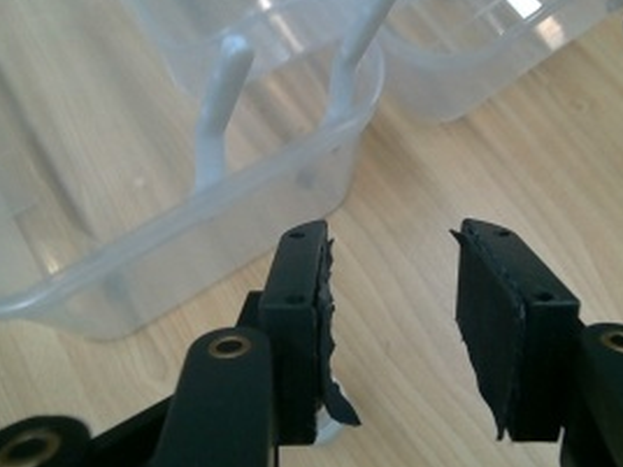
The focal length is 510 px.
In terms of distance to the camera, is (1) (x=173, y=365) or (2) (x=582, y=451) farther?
(1) (x=173, y=365)

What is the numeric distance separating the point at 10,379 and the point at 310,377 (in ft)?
0.79

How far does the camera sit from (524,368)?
73mm

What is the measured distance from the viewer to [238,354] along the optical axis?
0.07m

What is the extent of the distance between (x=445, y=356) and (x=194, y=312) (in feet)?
0.44

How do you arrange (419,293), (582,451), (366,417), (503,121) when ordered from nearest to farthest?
(582,451), (366,417), (419,293), (503,121)

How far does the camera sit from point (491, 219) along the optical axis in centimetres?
29.0

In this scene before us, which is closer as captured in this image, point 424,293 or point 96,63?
point 424,293

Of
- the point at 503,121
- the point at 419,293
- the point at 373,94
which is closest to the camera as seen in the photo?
the point at 373,94

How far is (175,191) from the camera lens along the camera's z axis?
0.29 metres

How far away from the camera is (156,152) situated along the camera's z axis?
30.3cm

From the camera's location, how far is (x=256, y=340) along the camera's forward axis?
0.235 ft

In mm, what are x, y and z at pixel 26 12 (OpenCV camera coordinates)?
(-183, -143, 337)

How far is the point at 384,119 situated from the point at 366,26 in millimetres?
136

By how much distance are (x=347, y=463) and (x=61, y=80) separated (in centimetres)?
27.8

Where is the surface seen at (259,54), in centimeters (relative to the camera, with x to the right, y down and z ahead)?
(-3.3, -11.6, 32.7)

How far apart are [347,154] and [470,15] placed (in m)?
0.18

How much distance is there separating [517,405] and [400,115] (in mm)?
259

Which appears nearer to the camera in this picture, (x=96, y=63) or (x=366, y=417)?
(x=366, y=417)

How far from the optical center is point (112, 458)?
0.06 m

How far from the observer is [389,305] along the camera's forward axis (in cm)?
27.2

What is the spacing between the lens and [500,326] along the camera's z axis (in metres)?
0.08

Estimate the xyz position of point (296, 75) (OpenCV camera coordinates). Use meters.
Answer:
(-0.009, -0.101, 0.322)
